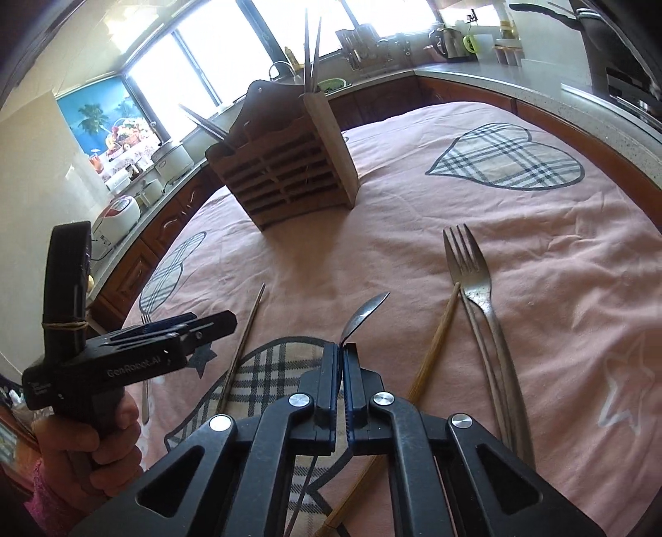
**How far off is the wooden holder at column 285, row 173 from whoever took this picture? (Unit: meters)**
Looks like 0.245 m.

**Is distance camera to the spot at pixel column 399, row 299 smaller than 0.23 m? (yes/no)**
yes

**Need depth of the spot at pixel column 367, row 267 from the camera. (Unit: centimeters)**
Estimated at 19.1 cm.

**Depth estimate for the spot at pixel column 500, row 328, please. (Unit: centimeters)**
Looks like 11.4 cm.

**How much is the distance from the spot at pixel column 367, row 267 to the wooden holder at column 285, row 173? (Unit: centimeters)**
About 13.8 cm.

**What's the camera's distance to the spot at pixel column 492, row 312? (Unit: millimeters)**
Approximately 122 mm.

